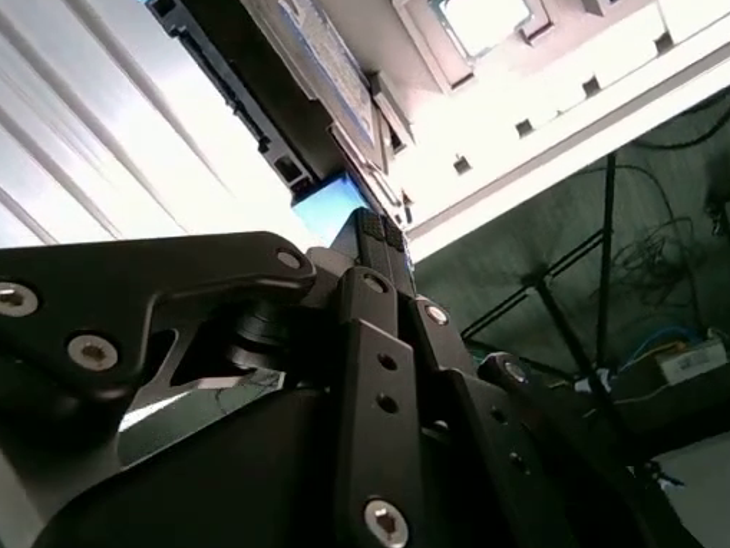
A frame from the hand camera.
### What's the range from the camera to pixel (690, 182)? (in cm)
Depth: 126.9 centimeters.

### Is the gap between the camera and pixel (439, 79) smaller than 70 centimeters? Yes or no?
Yes

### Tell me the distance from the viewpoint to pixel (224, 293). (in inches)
Roughly 3.8 inches.

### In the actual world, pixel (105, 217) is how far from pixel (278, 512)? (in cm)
~32.4 centimeters

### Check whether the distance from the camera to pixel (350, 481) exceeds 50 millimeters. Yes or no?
Yes

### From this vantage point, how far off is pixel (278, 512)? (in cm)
Estimated at 6.8 centimeters.

